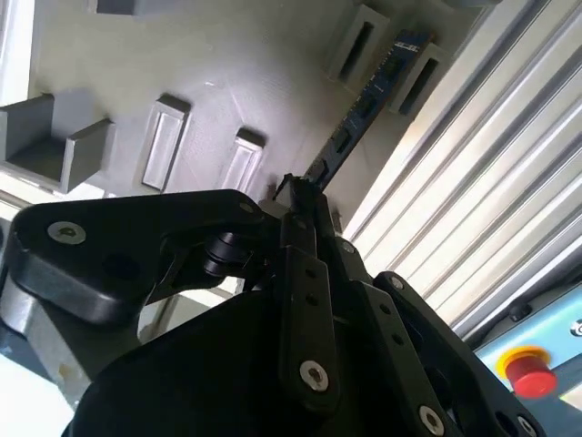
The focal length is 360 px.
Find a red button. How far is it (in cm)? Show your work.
Pixel: (530, 377)
Endpoints: (521, 357), (542, 396)
Size in pixels = √((542 − 521)² + (396 − 357)²) = 44 px
True size ≈ 2.9 cm
Distance from the camera = focal length × true size / size in pixels = 360 × 2.9 / 44 = 23.7 cm
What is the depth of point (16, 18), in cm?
19.1
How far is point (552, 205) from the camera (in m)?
0.239
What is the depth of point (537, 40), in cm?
19.2
